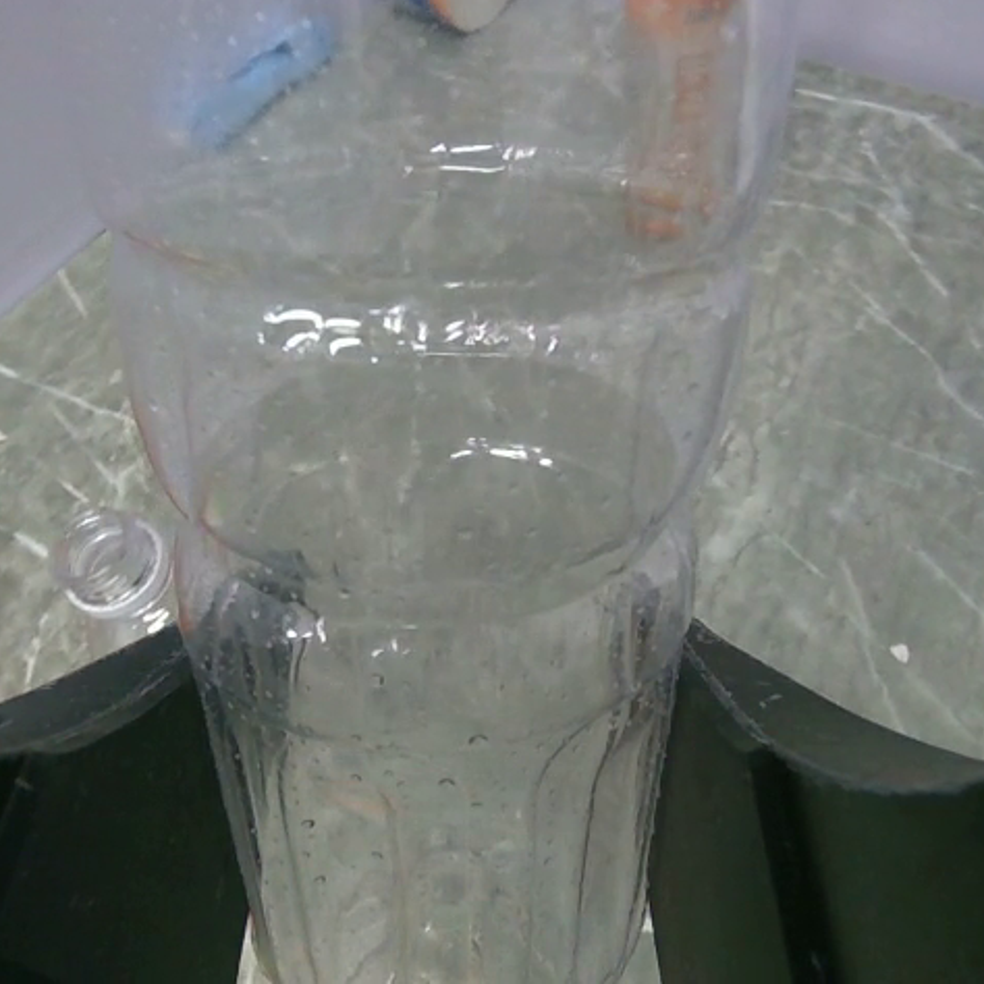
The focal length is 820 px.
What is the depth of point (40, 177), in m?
0.589
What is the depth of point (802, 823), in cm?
6.6
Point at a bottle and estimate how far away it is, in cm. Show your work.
Location: (111, 557)
Opposite edges: (68, 597), (166, 548)
Size in the image = sqrt((166 - 68)^2 + (597 - 548)^2) = 110 px
Actual size: about 3.1 cm
Distance = focal length * actual size / size in the image = 820 * 3.1 / 110 = 23.1 cm
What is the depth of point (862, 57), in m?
0.650
